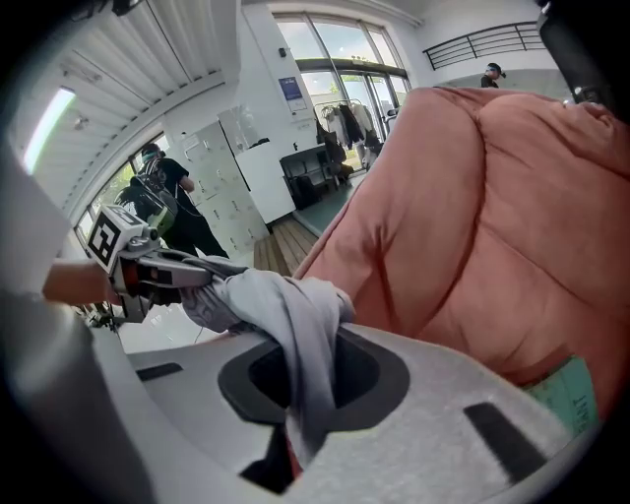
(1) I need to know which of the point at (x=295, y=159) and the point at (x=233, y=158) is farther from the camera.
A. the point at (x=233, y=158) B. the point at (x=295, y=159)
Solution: B. the point at (x=295, y=159)
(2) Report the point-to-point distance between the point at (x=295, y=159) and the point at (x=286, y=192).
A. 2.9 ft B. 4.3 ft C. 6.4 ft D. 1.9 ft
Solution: D. 1.9 ft
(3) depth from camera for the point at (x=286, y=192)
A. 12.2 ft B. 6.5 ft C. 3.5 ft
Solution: B. 6.5 ft
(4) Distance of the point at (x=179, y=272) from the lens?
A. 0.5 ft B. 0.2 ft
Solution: A. 0.5 ft
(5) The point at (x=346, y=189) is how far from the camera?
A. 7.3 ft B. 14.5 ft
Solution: A. 7.3 ft
